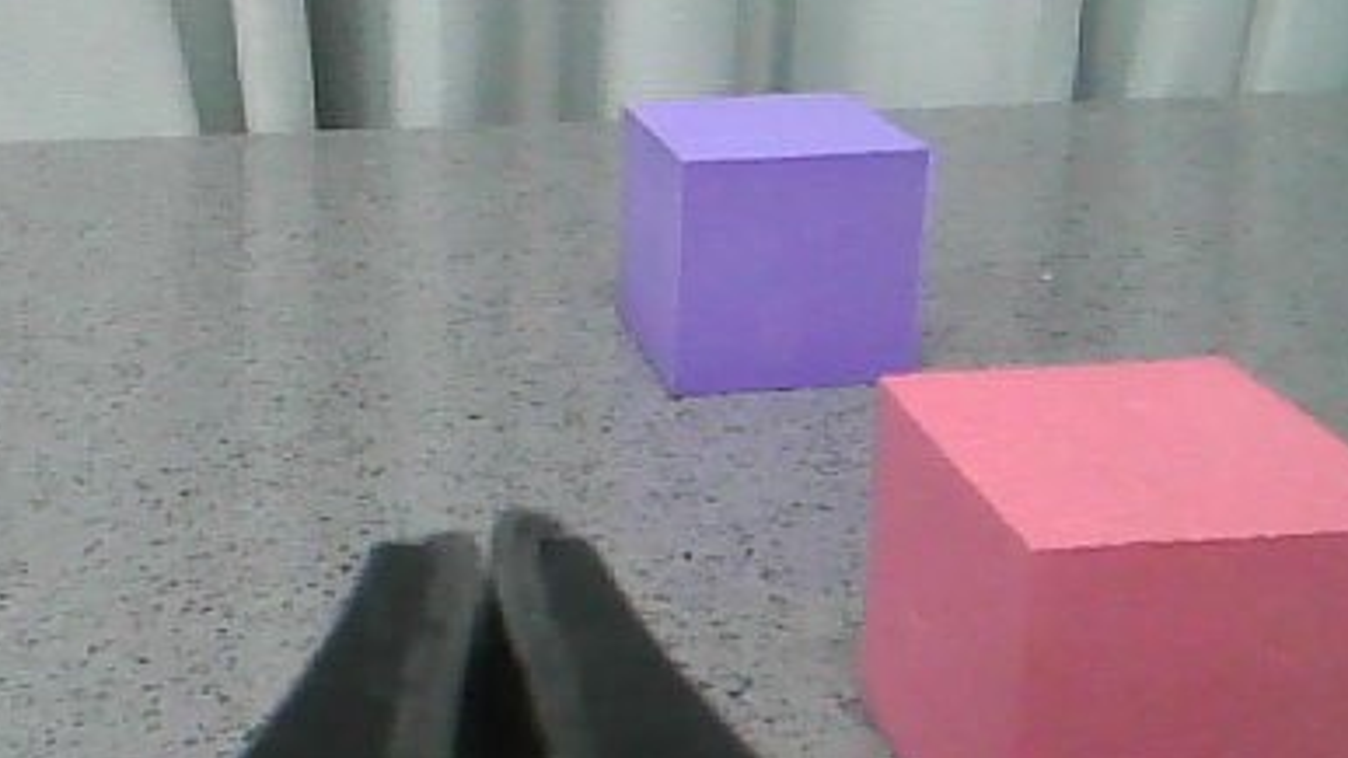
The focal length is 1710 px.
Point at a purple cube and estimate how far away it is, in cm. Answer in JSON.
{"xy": [773, 207], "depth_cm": 40.1}
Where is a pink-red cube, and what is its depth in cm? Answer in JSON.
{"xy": [1154, 602], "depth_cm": 22.7}
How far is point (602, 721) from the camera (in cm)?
9.1
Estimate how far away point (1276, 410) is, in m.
0.262
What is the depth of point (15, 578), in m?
0.335
